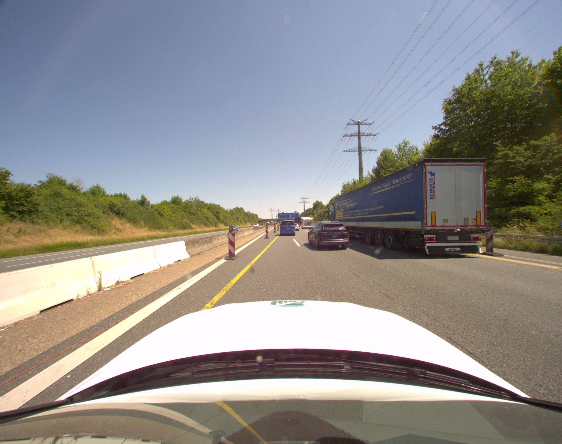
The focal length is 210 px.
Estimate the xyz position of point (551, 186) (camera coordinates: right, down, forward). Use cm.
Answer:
(1501, -192, 1184)

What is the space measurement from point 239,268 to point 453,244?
872 centimetres

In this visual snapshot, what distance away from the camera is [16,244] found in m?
20.0

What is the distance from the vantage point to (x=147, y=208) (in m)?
45.9

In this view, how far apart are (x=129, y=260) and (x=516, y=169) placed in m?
22.4

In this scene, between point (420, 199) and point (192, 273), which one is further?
point (420, 199)

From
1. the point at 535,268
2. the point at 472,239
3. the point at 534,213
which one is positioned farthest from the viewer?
the point at 534,213

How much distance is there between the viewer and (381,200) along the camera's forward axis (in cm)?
1208

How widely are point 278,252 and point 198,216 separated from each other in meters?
66.4

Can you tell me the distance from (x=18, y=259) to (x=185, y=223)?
41.3m

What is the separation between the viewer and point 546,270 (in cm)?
618

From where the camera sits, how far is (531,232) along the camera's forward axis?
10702 millimetres

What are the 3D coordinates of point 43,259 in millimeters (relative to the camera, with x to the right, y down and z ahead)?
(-15541, 2473, 13558)

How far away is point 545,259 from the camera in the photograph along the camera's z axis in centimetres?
790

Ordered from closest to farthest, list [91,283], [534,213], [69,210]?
[91,283] → [534,213] → [69,210]

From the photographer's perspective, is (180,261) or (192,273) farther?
(180,261)

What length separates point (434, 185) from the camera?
26.4 ft

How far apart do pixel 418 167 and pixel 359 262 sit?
188 inches

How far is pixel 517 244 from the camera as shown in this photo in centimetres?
1068

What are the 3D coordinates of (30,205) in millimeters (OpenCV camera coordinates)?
(-29029, -1691, 23964)

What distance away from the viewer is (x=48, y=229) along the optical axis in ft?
80.5

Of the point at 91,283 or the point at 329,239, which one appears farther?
the point at 329,239

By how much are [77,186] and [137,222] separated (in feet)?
36.8
